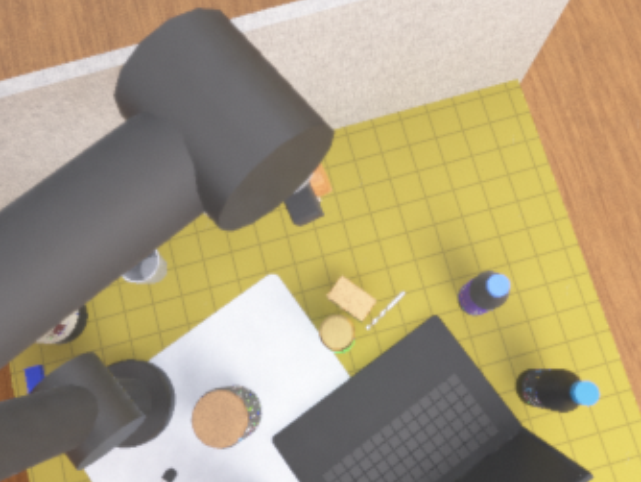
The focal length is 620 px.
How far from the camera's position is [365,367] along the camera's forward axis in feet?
3.27

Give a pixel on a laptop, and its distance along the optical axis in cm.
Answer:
(423, 475), 95.8 cm

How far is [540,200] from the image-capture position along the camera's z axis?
3.441ft

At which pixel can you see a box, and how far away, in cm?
(352,298), 98.5 cm

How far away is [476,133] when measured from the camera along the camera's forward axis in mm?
1079

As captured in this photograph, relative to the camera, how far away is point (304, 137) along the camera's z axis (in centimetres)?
39.7

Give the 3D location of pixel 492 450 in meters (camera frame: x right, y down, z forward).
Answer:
(0.270, 0.327, 0.960)

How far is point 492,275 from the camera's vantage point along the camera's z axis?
0.88 meters

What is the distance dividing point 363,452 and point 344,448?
0.03 m

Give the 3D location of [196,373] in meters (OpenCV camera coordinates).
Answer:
(-0.202, 0.217, 1.020)

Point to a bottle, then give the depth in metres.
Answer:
[484,292], 0.874 metres

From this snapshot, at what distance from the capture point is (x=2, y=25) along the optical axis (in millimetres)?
1865

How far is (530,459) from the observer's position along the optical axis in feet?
2.85

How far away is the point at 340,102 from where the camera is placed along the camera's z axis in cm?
99.3
